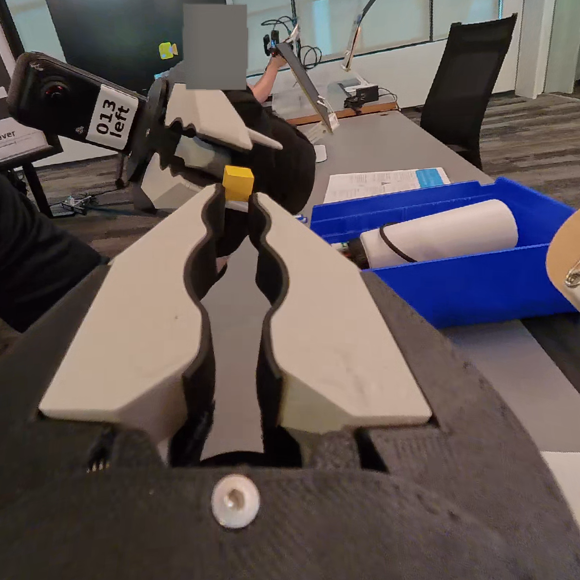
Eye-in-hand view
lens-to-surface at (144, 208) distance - 21.3 cm
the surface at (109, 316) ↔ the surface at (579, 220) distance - 33.4 cm
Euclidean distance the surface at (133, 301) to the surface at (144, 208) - 14.9 cm
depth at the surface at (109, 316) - 7.8 cm
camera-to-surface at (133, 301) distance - 8.2 cm
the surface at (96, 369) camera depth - 6.9 cm
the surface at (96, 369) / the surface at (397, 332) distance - 5.8 cm
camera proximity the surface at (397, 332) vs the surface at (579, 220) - the surface at (397, 332)
